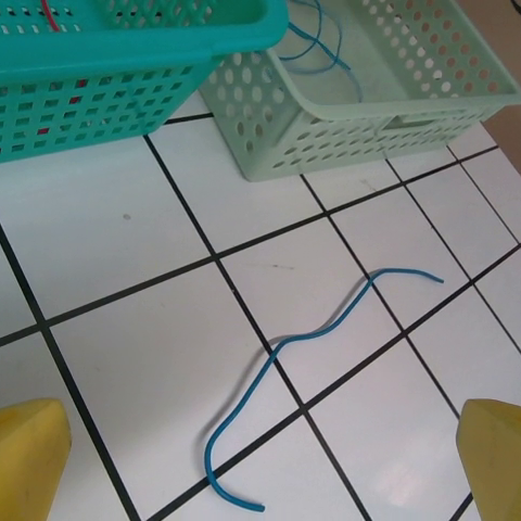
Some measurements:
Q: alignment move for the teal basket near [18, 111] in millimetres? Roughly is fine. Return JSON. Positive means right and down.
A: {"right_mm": -102, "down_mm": -50}
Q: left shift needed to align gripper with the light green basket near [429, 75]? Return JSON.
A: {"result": false}
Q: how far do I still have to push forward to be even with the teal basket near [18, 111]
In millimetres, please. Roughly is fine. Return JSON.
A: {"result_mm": 118}
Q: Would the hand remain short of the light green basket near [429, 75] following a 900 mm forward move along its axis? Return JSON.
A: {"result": false}
